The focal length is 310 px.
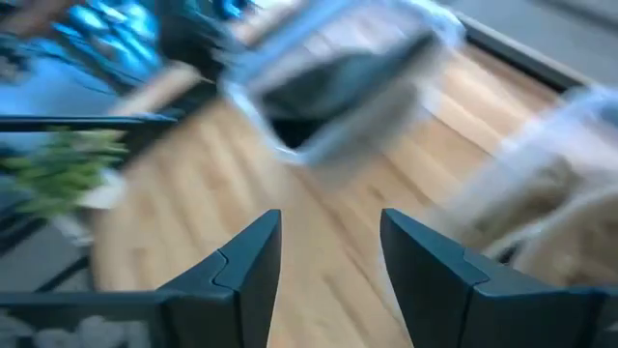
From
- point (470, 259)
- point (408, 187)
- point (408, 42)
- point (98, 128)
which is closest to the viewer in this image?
point (470, 259)

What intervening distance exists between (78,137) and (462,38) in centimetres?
64.9

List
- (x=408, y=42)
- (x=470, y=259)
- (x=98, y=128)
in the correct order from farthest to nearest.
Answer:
(x=98, y=128) → (x=408, y=42) → (x=470, y=259)

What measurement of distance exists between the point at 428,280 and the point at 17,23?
1626 mm

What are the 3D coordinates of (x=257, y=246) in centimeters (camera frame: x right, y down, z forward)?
(-1.2, 1.8, 7.6)

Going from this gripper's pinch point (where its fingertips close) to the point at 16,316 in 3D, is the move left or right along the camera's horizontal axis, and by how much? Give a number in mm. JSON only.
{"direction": "left", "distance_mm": 42}

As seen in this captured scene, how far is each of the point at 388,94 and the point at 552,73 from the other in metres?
0.287

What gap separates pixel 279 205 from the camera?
1.570 feet

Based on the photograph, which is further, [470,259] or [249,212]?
[249,212]

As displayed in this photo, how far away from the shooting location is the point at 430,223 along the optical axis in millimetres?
399

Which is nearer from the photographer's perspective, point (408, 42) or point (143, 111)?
point (408, 42)

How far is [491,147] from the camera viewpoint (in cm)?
41.9

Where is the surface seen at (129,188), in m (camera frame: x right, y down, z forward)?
(-0.336, 0.027, 0.590)

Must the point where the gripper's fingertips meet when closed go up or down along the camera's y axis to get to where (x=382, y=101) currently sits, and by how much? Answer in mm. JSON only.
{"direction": "up", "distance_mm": 97}

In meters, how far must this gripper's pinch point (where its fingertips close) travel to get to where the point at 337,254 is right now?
0.324

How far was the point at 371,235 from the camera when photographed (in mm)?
417

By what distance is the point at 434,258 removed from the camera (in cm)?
7.0

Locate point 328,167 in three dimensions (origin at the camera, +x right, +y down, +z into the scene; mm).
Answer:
(33, -11, 481)

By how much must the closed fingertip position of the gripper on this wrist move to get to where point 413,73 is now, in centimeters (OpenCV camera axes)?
(10.5, -12.8, 23.0)

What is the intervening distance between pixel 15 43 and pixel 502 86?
161.1 centimetres

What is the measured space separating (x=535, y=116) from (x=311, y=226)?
13.37 inches

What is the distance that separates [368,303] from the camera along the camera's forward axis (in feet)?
1.251

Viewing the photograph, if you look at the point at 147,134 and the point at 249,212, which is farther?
the point at 147,134

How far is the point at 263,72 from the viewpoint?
40.6 centimetres

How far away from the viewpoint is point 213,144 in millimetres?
576

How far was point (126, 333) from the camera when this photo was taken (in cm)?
3.5

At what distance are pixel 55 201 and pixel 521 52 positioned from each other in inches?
29.88
